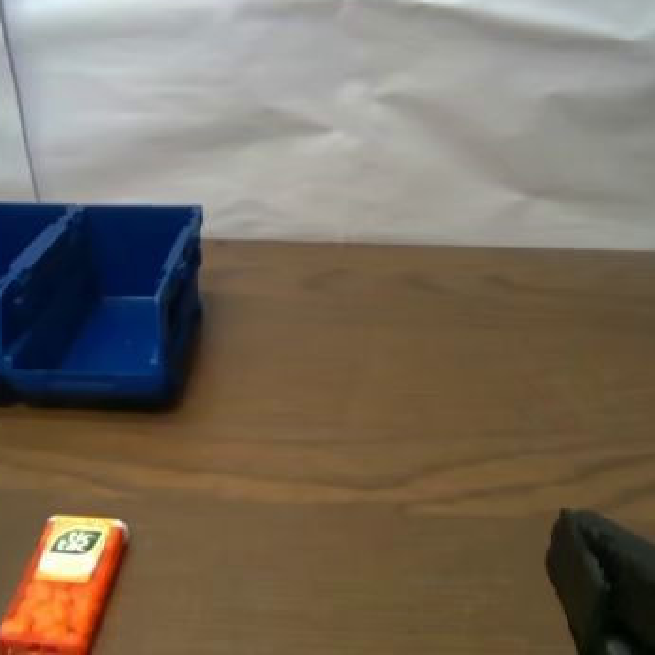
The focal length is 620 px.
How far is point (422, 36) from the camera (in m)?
0.494
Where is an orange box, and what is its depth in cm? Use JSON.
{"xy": [49, 625], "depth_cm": 24.6}
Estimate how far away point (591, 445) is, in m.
0.363
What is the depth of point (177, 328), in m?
0.398
